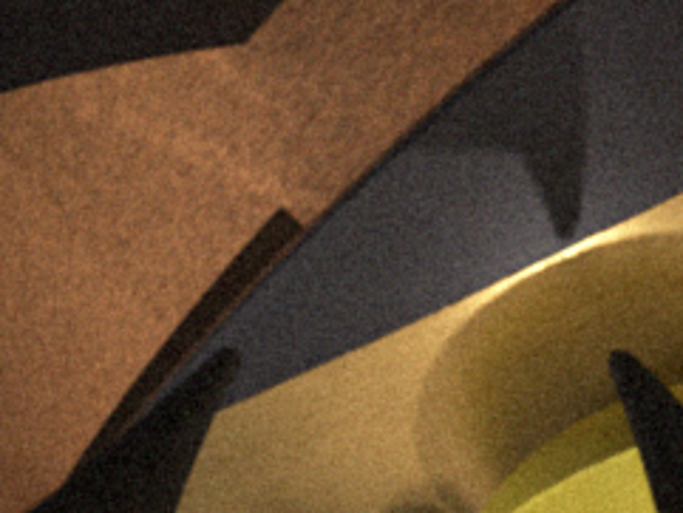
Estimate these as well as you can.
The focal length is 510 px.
> Okay, point column 347, row 12 versus point column 381, row 403: which one's closer to the camera?
point column 381, row 403
> Tell me whether the bowl at column 613, row 505 is closer to the camera than point column 627, row 179. Answer yes or no.
no
> Tell me the distance from the viewpoint to point column 471, row 262.
16.3 centimetres
> distance camera point column 491, row 69
13.7 centimetres
